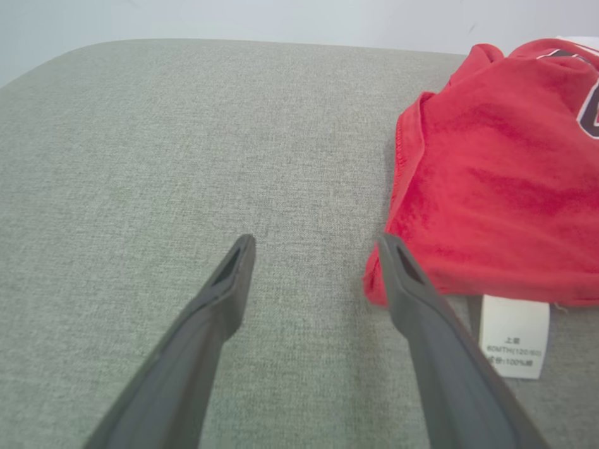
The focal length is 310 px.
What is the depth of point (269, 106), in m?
0.232
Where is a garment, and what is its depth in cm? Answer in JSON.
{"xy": [553, 206], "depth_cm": 15.7}
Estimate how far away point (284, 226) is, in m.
0.162
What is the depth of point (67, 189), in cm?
17.5
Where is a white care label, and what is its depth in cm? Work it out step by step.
Position in the image: (514, 326)
Endpoints: (508, 377), (517, 300)
Apparent size = √((517 − 508)² + (377 − 300)²) = 78 px
Actual size ≈ 3.3 cm
Depth = focal length × actual size / apparent size = 310 × 3.3 / 78 = 13.1 cm
